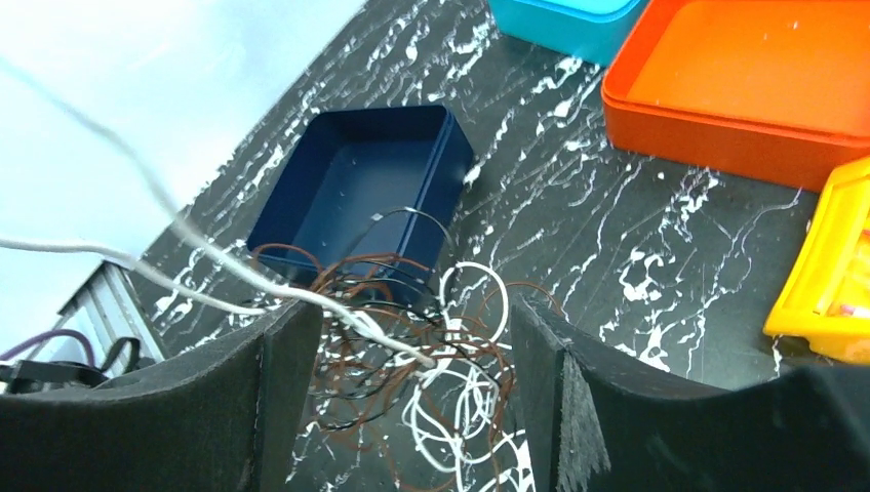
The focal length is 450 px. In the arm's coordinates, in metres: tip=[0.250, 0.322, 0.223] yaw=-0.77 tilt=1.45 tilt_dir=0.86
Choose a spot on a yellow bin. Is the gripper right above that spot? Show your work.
Yellow bin: at (820, 313)
Spot straight below the gripper: (548, 419)
Error right in the picture: about 0.161 m
Error up in the picture: about 0.031 m
Picture right, in the arm's axes = (cos(yaw), sin(yaw)) = (cos(-0.77), sin(-0.77)) = (0.718, -0.696)
Picture up, in the arm's axes = (-sin(yaw), cos(yaw)) = (0.696, 0.718)
Move = error right * picture right + error up * picture up = 0.161 * (0.718, -0.696) + 0.031 * (0.696, 0.718) = (0.137, -0.090) m
New position = tip + move = (0.250, 0.322) + (0.137, -0.090) = (0.387, 0.232) m
Length of the move = sqrt(0.137^2 + (-0.090)^2) = 0.164 m
Lined up (within 0.02 m)? 0.164 >= 0.02, so no
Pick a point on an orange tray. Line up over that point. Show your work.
Orange tray: at (735, 91)
Spot straight below the gripper: (548, 419)
Error right in the picture: about 0.192 m
Error up in the picture: about 0.237 m
Picture right, in the arm's axes = (cos(yaw), sin(yaw)) = (cos(-0.77), sin(-0.77)) = (0.718, -0.696)
Picture up, in the arm's axes = (-sin(yaw), cos(yaw)) = (0.696, 0.718)
Move = error right * picture right + error up * picture up = 0.192 * (0.718, -0.696) + 0.237 * (0.696, 0.718) = (0.303, 0.037) m
New position = tip + move = (0.250, 0.322) + (0.303, 0.037) = (0.553, 0.359) m
Length of the move = sqrt(0.303^2 + 0.037^2) = 0.305 m
Lined up to begin with (within 0.02 m)? 0.305 >= 0.02, so no
